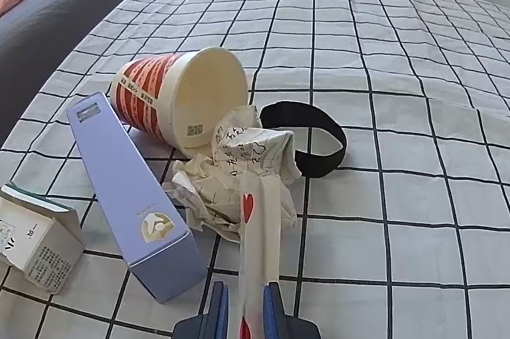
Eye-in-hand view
Distance of the long purple box at (156, 244) from the lens (inches)? Roughly is fine. Reply in plain English.

6 inches.

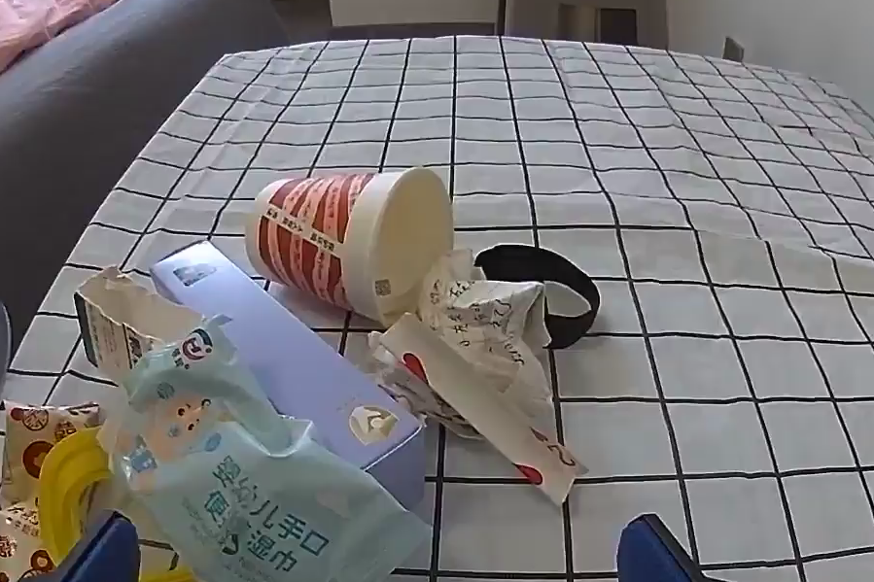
Distance of the light-blue wet-wipe pack at (273, 522) from the lens (inches)? Roughly is fine. Reply in plain English.

6 inches.

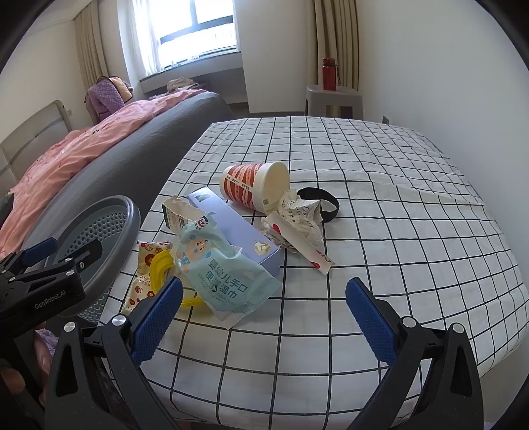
Distance of the lilac box at (237, 230) from the lens (inches)? Roughly is fine. Reply in plain English.

8 inches.

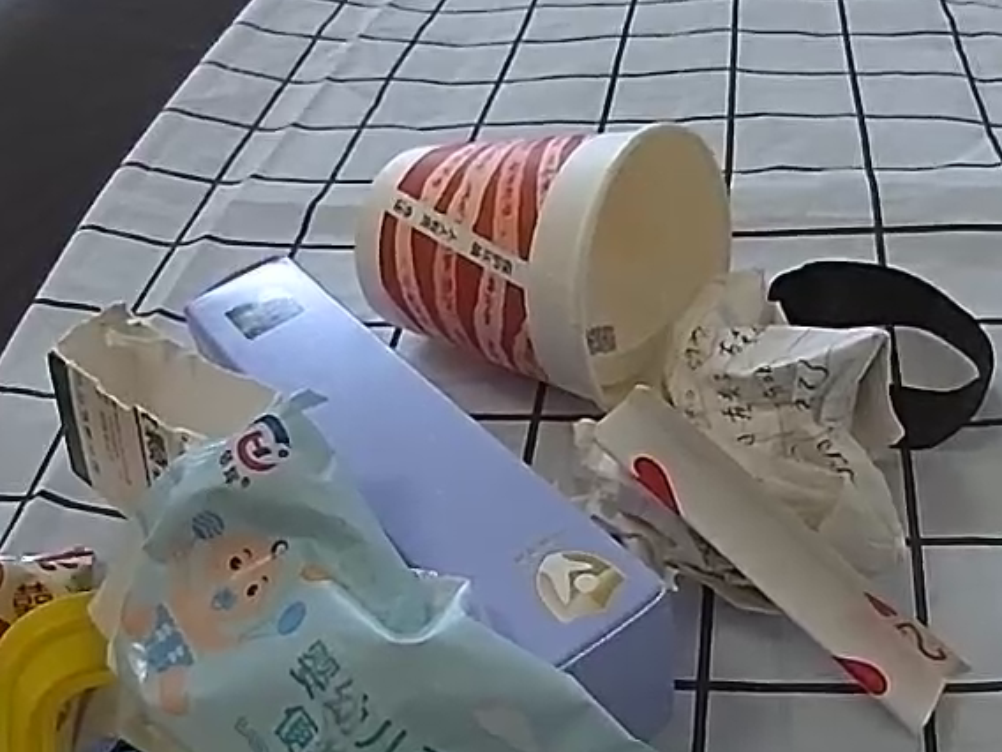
Distance of the red-and-white paper cup at (556, 256) from the lens (inches)? Roughly is fine. Reply in plain English.

9 inches.

